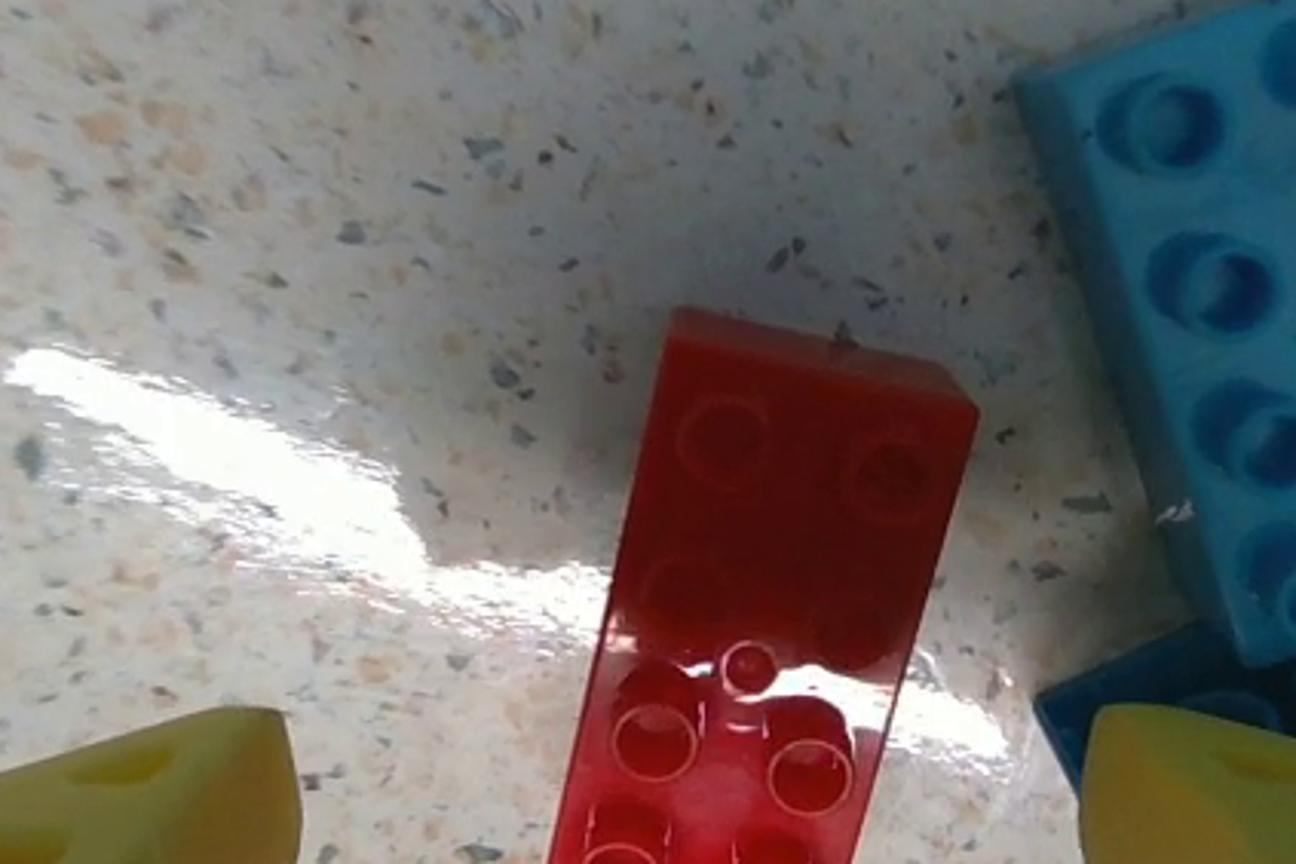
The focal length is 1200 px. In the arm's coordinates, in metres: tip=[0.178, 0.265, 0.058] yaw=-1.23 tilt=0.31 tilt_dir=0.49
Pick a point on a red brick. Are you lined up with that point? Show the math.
Red brick: at (758, 632)
Going straight down, the gripper lands at: (698, 621)
Offset right in the image ≈ 0.006 m
Offset up in the image ≈ -0.001 m
Image right, in the arm's axes = (cos(yaw), sin(yaw)) = (cos(-1.23), sin(-1.23)) = (0.334, -0.942)
Image up, in the arm's axes = (-sin(yaw), cos(yaw)) = (0.942, 0.334)
Move = offset right × image right + offset up × image up = 0.006 × (0.334, -0.942) + (-0.001) × (0.942, 0.334) = (0.001, -0.006) m
New position = tip + move = (0.178, 0.265) + (0.001, -0.006) = (0.179, 0.259) m
Length of the move = √(0.001² + (-0.006)²) = 0.006 m
Lined up (within 0.02 m)? 0.006 < 0.02, so yes
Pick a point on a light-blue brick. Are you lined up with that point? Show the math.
Light-blue brick: at (1294, 344)
Going straight down, the gripper lands at: (698, 621)
Offset right in the image ≈ 0.058 m
Offset up in the image ≈ 0.028 m
Image right, in the arm's axes = (cos(yaw), sin(yaw)) = (cos(-1.23), sin(-1.23)) = (0.334, -0.942)
Image up, in the arm's axes = (-sin(yaw), cos(yaw)) = (0.942, 0.334)
Move = offset right × image right + offset up × image up = 0.058 × (0.334, -0.942) + 0.028 × (0.942, 0.334) = (0.046, -0.045) m
New position = tip + move = (0.178, 0.265) + (0.046, -0.045) = (0.224, 0.220) m
Length of the move = √(0.046² + (-0.045)²) = 0.064 m
Lined up (within 0.02 m)? 0.064 ≥ 0.02, so no
